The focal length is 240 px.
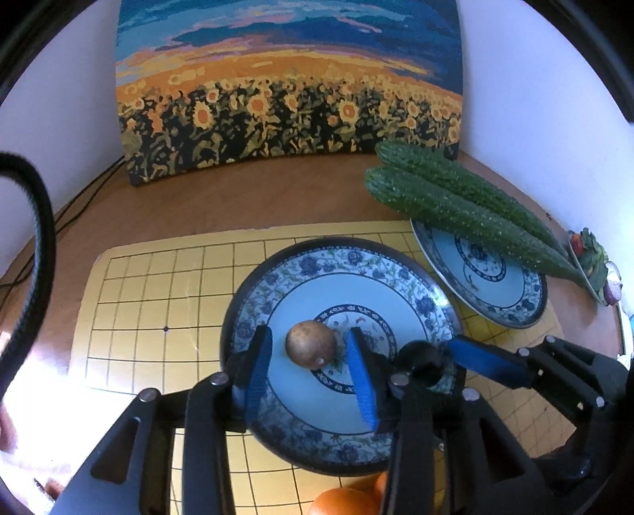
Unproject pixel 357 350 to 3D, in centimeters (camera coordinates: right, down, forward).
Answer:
(2.2, 3.4, 9.9)

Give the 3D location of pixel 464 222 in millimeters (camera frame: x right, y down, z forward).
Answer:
(122, -37, 156)

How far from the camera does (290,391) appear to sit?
0.390 feet

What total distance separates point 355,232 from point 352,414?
0.459ft

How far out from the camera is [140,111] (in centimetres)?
17.9

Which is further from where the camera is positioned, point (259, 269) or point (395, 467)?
point (259, 269)

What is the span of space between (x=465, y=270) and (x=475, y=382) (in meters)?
0.095

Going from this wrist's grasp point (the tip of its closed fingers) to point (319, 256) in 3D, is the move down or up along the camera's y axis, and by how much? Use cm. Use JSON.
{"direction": "up", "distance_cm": 4.4}

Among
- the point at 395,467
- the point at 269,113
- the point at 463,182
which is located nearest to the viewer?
the point at 395,467

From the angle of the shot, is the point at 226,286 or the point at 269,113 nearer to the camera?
the point at 226,286

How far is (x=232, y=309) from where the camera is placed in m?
0.132

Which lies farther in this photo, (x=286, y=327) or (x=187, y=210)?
(x=187, y=210)

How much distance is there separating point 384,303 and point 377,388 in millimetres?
86

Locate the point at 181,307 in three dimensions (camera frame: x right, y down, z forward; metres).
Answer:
(-0.083, 0.025, 0.147)

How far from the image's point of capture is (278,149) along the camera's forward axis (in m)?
0.260

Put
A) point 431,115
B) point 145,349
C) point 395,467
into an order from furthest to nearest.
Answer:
1. point 431,115
2. point 145,349
3. point 395,467

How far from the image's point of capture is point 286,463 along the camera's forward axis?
0.322ft

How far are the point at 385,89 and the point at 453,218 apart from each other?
0.706 ft

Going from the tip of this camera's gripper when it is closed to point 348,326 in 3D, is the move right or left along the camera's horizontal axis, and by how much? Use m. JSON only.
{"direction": "right", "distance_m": 0.026}

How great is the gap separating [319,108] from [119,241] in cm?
26.1

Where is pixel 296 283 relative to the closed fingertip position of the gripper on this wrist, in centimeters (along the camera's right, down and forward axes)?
(-0.6, -2.6, 2.8)

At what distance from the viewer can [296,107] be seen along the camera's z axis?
234 millimetres

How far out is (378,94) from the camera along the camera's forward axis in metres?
0.243

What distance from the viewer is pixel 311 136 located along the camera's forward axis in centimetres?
26.0

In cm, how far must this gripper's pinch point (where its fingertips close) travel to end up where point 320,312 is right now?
2.2

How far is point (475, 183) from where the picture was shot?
0.582 ft

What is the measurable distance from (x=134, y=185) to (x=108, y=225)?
0.064 m
